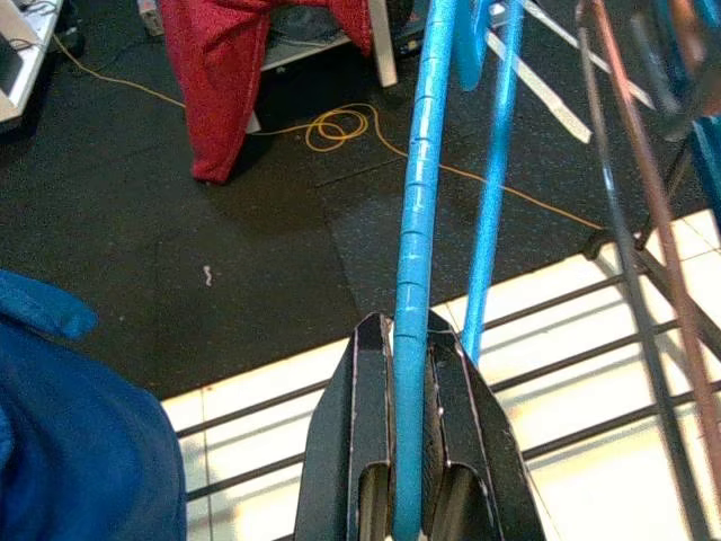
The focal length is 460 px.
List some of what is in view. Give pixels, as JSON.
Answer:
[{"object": "blue hanger", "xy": [416, 258]}]

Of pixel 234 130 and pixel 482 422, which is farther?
pixel 234 130

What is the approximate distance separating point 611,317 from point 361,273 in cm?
51.2

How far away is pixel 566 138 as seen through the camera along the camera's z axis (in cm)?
115.1

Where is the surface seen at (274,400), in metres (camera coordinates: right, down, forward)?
(-0.154, 0.226, 0.789)

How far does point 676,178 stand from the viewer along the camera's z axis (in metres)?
0.680

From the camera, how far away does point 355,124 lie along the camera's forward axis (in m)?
1.354

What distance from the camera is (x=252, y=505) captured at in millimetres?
796

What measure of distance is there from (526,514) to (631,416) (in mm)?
731

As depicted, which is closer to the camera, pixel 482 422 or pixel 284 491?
pixel 482 422

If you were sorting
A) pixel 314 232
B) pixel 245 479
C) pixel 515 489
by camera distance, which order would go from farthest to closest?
pixel 314 232, pixel 245 479, pixel 515 489

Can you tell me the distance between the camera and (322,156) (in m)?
1.297

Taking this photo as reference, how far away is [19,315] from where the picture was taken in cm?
39.7

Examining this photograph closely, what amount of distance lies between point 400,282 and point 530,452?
684 mm

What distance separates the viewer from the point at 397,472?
73 millimetres

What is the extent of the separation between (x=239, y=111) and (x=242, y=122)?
0.131 ft

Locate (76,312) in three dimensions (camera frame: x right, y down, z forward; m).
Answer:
(-0.288, 0.043, 0.456)

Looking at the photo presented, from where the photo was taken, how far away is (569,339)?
0.874m
